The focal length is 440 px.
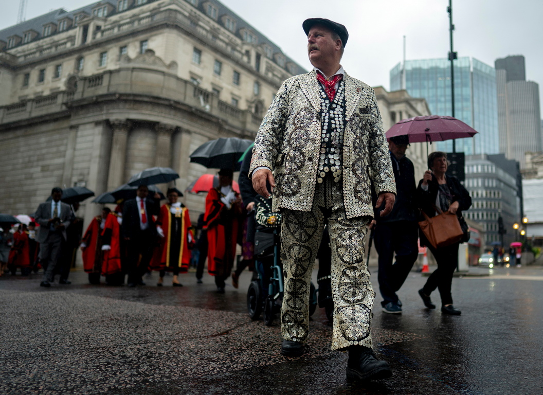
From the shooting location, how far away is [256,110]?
39531mm

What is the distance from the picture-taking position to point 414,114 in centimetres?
5875

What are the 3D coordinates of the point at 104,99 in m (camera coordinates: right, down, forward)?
(-8.95, -5.24, 23.78)

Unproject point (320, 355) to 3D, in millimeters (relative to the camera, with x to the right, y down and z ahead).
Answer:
(323, 1052, 2961)

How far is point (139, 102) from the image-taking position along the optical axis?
23547 millimetres

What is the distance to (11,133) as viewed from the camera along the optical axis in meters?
29.6

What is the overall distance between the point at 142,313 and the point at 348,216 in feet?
9.99

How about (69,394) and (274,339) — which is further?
(274,339)

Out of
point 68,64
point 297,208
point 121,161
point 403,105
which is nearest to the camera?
point 297,208

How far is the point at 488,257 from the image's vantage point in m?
51.1

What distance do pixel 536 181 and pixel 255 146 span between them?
79278mm

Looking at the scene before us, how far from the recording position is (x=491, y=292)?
7770 millimetres

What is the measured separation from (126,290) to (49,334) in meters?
4.62

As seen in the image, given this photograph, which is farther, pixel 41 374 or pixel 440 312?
pixel 440 312

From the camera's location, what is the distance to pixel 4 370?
8.23ft

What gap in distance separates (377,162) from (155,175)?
9.16m

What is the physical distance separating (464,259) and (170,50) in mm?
26834

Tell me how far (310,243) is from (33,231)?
52.9 feet

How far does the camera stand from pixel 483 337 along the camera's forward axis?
11.9 feet

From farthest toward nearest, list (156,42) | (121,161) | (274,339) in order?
(156,42) > (121,161) > (274,339)

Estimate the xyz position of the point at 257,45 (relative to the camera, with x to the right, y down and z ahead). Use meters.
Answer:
(-1.46, -15.64, 45.81)

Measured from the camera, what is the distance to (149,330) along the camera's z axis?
12.5 ft

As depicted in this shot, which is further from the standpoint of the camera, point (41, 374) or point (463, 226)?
point (463, 226)
